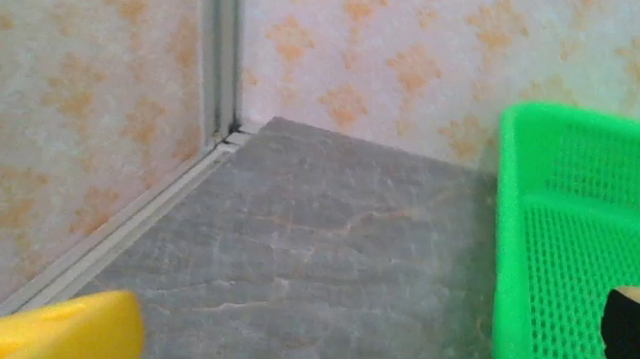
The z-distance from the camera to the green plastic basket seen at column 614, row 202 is 46.2 centimeters.
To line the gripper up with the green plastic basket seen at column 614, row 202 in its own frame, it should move 24.3 centimeters right and 18.4 centimeters down.
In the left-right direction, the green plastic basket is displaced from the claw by 24.3 centimeters right.
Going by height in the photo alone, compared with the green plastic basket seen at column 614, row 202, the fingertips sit lower.
